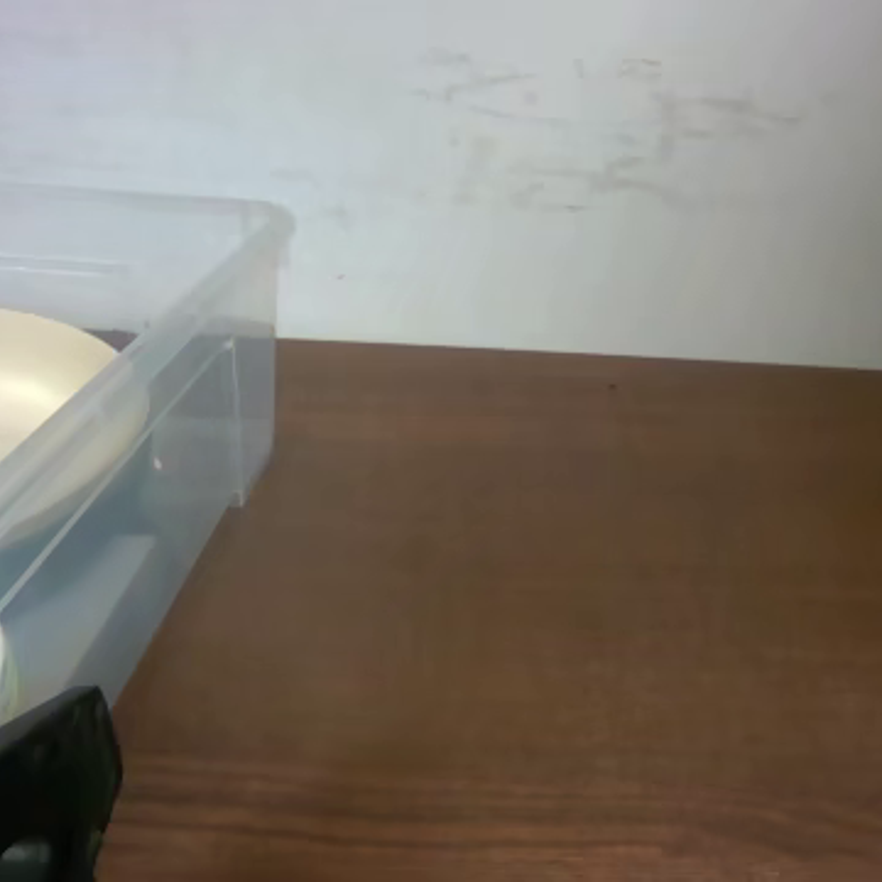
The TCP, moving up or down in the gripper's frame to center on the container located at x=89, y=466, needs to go 0.036 m down.
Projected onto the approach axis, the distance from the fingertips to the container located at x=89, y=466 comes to 0.141 m.
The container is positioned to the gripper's left.
